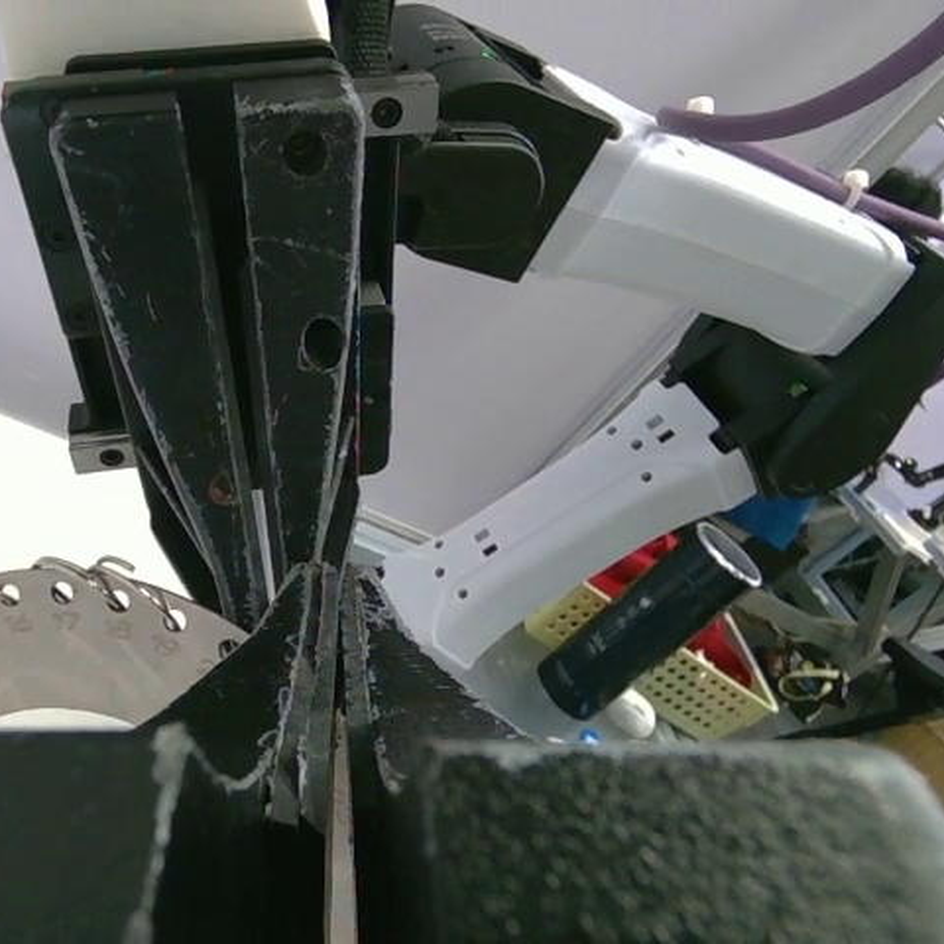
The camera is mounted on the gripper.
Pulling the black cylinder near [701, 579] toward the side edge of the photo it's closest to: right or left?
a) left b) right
b)
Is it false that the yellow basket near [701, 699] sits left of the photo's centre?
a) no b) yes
b)
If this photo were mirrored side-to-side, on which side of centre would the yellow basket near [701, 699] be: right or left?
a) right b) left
b)
